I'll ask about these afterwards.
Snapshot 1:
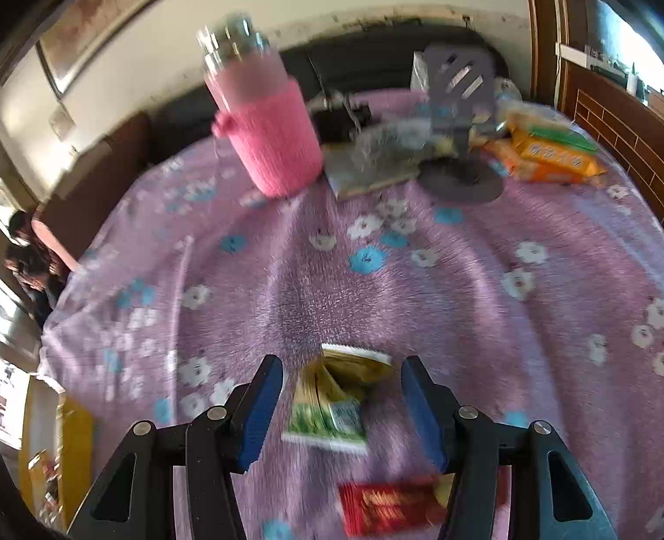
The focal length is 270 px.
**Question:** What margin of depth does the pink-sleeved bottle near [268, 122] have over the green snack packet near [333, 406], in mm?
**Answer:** 89 mm

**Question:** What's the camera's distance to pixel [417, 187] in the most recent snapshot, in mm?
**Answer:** 223 mm

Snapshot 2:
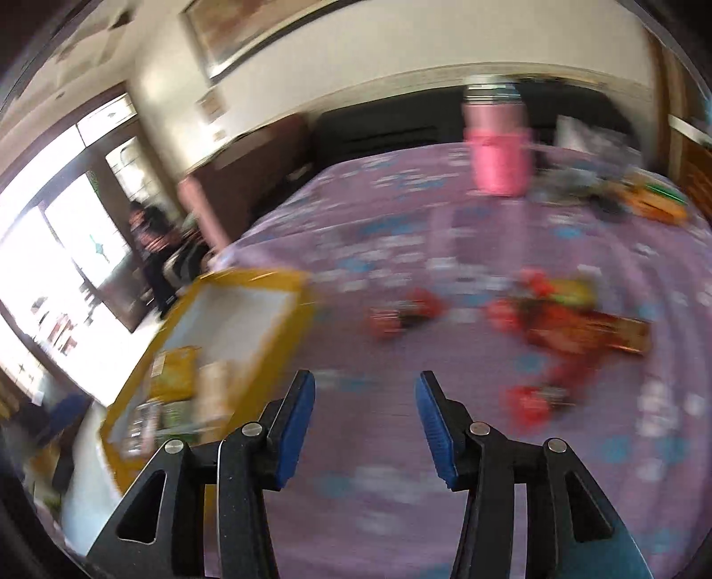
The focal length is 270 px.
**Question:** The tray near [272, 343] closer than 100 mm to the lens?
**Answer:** no

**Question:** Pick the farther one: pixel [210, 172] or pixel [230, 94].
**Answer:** pixel [230, 94]

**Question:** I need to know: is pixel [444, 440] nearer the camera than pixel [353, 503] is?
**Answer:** yes

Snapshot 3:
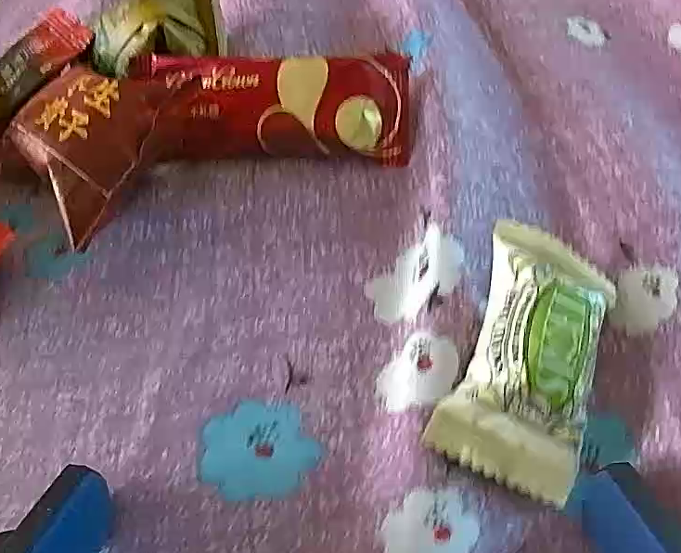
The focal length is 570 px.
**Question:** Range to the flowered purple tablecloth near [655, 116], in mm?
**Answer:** 168 mm

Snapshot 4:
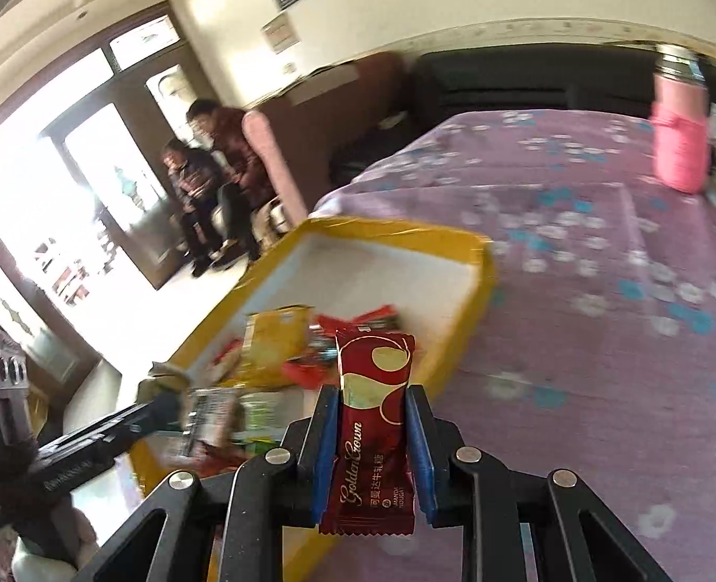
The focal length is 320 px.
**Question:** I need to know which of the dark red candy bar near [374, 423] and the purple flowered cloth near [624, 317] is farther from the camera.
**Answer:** the purple flowered cloth

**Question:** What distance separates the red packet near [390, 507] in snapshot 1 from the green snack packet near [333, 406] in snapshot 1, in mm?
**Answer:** 62 mm

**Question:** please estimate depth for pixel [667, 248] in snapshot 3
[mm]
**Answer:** 133 mm

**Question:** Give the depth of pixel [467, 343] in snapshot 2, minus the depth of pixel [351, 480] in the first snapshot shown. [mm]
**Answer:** 110 mm

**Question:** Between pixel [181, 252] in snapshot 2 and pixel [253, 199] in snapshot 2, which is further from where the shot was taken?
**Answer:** pixel [181, 252] in snapshot 2

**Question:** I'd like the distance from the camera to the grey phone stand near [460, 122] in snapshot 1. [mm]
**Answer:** 175 mm

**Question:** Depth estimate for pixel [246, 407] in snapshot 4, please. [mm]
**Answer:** 233 mm

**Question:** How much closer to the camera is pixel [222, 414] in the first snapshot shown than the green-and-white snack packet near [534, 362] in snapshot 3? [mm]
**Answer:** 37 mm

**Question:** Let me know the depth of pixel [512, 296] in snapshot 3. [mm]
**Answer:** 117 mm

